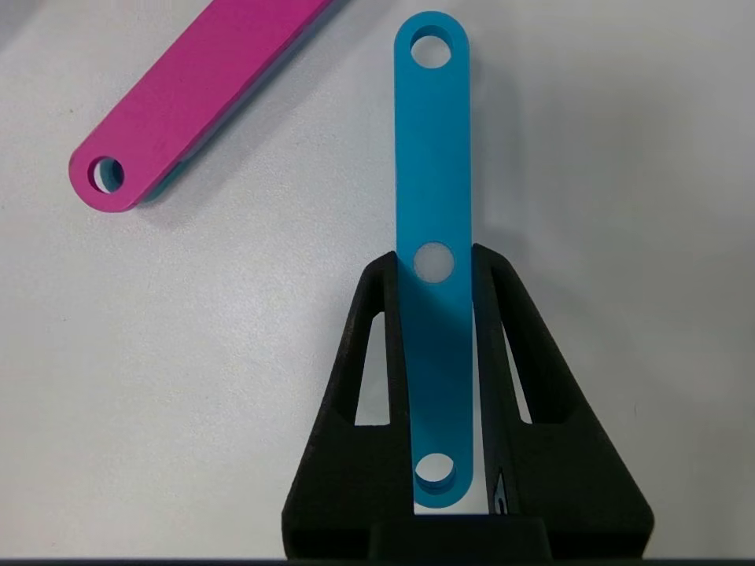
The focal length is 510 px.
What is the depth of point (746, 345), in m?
0.15
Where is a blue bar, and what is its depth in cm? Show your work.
Position in the image: (432, 157)
Edge pixels: (398, 259), (471, 259)
Apparent span = 471 - 398 = 73 px
Real span ~ 1.8 cm
Distance = focal length * real span / apparent span = 510 * 1.8 / 73 = 12.6 cm
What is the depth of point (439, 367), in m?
0.13
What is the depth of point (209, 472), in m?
0.15
